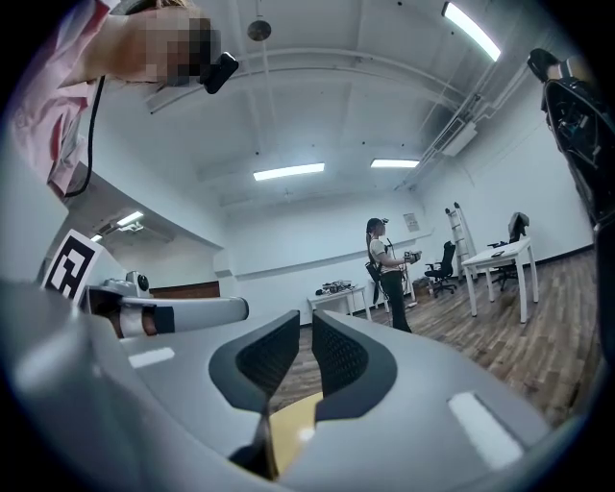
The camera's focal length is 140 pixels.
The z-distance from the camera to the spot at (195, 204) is 2.16 m.
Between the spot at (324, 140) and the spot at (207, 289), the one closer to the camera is the spot at (324, 140).
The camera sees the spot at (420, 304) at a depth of 2.34 m.
